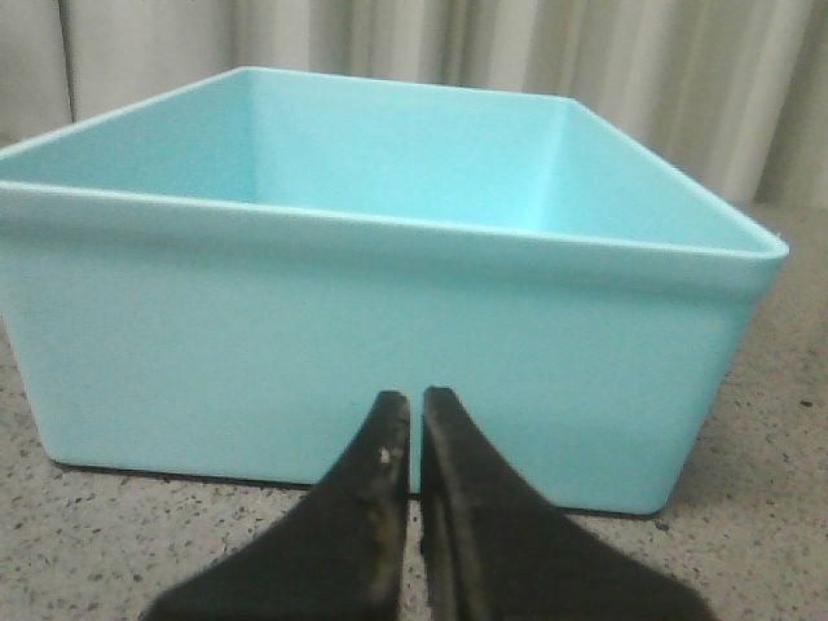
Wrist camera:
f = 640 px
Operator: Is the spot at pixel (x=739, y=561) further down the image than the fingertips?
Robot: yes
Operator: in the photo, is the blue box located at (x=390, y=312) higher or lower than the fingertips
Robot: higher
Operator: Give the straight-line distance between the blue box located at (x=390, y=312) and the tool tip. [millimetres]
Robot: 77
